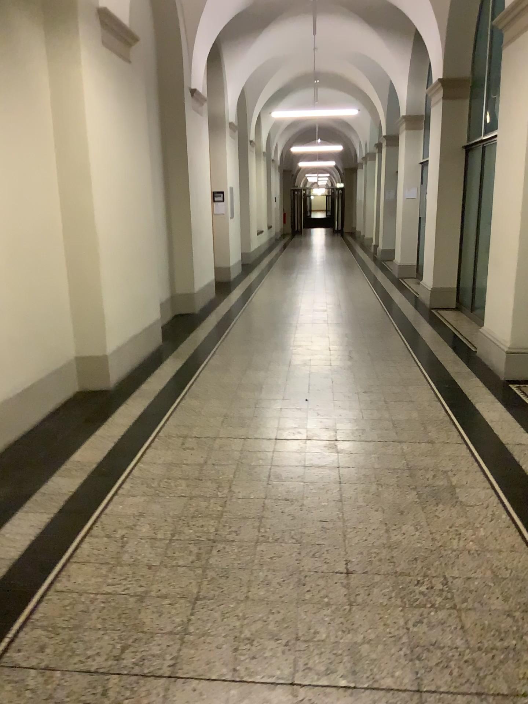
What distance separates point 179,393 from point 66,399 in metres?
0.90

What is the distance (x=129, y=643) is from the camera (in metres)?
2.07

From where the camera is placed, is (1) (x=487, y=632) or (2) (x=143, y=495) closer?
(1) (x=487, y=632)

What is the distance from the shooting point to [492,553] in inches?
102

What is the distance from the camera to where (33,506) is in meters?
3.01

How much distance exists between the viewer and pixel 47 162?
14.2ft

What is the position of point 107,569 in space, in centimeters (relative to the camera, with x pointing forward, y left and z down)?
(249, 66, 96)

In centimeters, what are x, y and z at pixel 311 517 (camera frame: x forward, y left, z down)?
(288, -24, 85)

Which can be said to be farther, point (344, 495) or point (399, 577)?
point (344, 495)

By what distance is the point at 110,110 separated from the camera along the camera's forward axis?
485 centimetres

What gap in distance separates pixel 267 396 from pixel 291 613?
251cm

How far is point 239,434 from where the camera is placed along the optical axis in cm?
392

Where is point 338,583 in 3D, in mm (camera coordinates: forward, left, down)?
(2383, -306, 971)

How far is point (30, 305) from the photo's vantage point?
4105 millimetres

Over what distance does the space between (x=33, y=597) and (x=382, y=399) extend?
295 centimetres

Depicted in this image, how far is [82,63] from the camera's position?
4.48m

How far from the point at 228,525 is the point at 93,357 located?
8.27 ft

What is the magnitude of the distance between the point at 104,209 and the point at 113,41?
1399 mm

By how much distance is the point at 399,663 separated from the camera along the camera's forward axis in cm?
197

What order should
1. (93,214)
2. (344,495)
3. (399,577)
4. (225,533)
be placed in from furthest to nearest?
(93,214), (344,495), (225,533), (399,577)

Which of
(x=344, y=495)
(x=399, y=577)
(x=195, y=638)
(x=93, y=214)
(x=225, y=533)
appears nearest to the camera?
(x=195, y=638)

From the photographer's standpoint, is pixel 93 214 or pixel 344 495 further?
pixel 93 214

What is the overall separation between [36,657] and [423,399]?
3.29m
